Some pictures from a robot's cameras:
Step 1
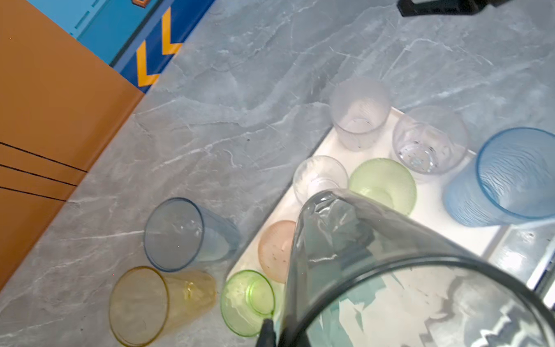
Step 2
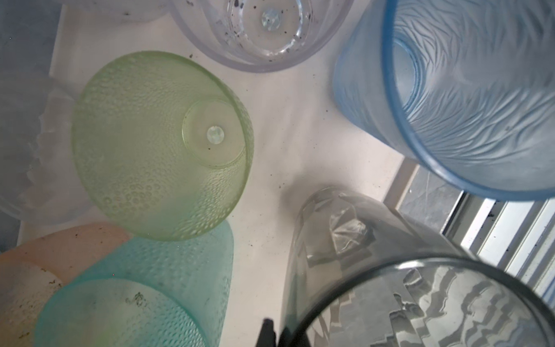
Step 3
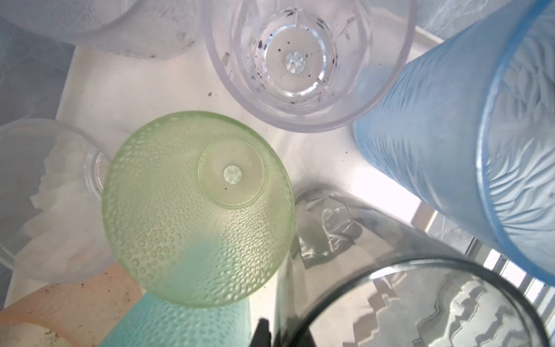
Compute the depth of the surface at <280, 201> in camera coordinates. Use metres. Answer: Somewhere near 0.111 meters.
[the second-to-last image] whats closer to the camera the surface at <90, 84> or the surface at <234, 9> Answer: The surface at <90, 84> is closer to the camera.
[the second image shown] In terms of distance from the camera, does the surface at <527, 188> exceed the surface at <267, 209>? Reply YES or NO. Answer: NO
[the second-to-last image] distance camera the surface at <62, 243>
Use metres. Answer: The depth is 0.175 meters.
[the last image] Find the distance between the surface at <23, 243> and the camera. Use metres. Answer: The camera is 0.132 meters from the surface at <23, 243>.
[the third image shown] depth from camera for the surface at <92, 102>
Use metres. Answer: Approximately 0.198 meters.
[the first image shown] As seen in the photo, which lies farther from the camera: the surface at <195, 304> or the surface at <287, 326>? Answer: Farther: the surface at <195, 304>
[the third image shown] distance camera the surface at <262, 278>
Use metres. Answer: It's about 0.116 meters away.
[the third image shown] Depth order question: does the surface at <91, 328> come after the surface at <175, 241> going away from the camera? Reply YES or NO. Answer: YES
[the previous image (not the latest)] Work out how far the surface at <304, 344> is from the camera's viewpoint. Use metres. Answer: About 0.078 meters.
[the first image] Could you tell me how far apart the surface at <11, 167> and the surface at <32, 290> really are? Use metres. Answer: ~0.227 meters
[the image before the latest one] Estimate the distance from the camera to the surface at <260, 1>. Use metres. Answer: It's 0.194 meters away.
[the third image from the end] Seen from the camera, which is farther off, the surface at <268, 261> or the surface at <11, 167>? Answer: The surface at <11, 167> is deeper.
